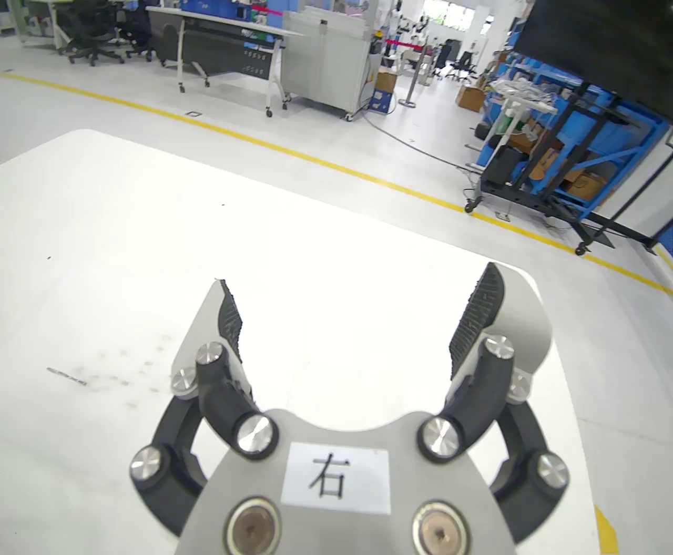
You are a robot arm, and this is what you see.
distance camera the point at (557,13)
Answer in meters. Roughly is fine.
1.3
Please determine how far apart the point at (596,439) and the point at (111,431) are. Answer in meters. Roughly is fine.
1.6
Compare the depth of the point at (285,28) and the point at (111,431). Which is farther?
point at (285,28)
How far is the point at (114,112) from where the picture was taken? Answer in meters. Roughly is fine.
2.1
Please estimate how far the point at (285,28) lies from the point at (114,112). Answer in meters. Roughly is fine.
1.9
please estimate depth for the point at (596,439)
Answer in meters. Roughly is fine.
1.0
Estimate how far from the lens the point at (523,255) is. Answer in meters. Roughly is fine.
1.8
